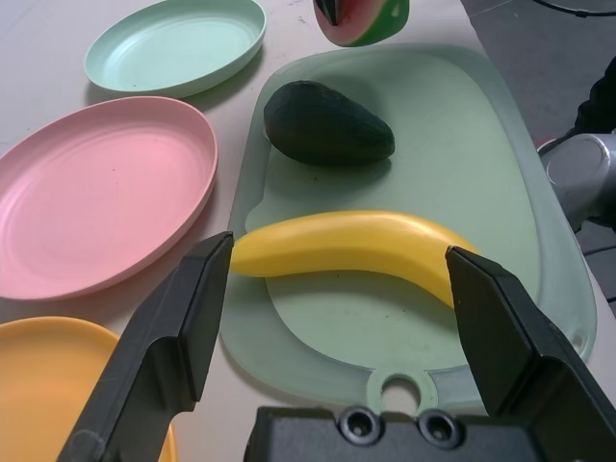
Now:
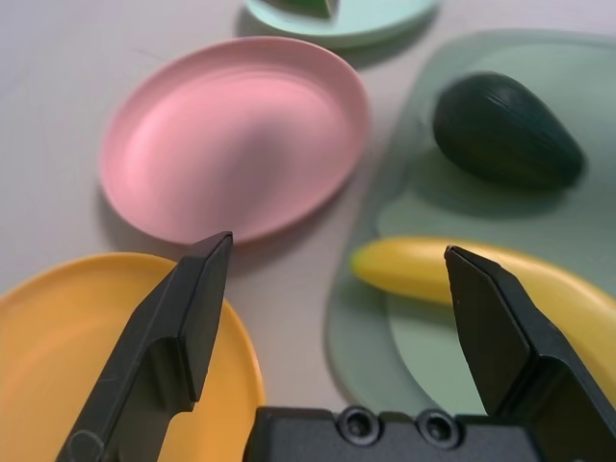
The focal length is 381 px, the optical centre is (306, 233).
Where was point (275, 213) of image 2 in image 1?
[153, 245]
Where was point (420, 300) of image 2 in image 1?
[294, 276]
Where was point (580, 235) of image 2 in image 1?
[407, 189]
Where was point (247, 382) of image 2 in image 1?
hidden
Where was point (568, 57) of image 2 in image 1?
[368, 66]
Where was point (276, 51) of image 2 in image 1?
[126, 109]
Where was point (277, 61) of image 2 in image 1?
[130, 118]
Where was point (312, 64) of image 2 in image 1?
[161, 113]
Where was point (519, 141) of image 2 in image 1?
[335, 128]
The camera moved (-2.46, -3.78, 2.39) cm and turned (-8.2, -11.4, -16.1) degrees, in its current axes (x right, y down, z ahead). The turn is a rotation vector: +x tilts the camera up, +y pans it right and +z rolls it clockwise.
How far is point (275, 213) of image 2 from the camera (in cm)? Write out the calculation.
Same point in image 1: (153, 245)
Lens distortion: small
Corrected for the turn = (153, 245) rotated by (8.2, 11.4, 16.1) degrees = (243, 161)
Parallax in y = 161 − 213 = -52 px
Pixels from centre = 161 − 233 = -72 px
Depth = (focal length × move down − pixels from centre × move ahead) / parallax = (381 × (-3.78) − (-72) × 2.39) / (-52) = (-1440.18 − (-172.08)) / (-52) = -1268.1 / (-52) = 24.4 cm
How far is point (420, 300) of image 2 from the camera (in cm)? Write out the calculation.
Same point in image 1: (294, 276)
Lens distortion: small
Corrected for the turn = (294, 276) rotated by (8.2, 11.4, 16.1) degrees = (365, 228)
Parallax in y = 228 − 300 = -72 px
Pixels from centre = 228 − 233 = -5 px
Depth = (focal length × move down − pixels from centre × move ahead) / parallax = (381 × (-3.78) − (-5) × 2.39) / (-72) = (-1440.18 − (-11.95)) / (-72) = -1428.23 / (-72) = 19.8 cm
